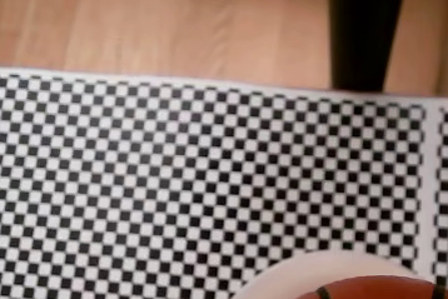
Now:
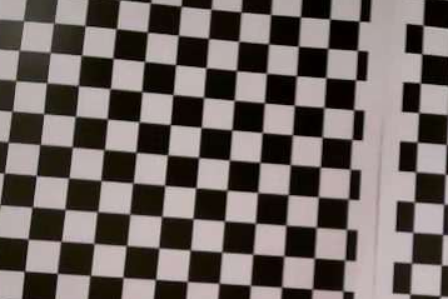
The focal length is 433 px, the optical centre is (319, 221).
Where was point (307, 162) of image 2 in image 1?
out of view
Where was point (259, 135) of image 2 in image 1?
out of view
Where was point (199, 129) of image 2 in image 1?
out of view
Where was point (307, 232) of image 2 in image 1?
out of view
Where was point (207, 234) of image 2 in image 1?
out of view
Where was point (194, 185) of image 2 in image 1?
out of view
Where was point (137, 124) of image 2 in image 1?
out of view
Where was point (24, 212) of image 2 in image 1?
out of view
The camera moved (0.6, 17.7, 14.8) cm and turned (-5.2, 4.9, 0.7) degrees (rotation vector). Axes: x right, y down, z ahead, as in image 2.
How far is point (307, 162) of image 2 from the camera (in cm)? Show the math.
Same point in image 1: out of view, so can't triangulate
Depth: about 10.1 cm
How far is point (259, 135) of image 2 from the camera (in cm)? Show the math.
Same point in image 1: out of view, so can't triangulate
Depth: about 10.0 cm
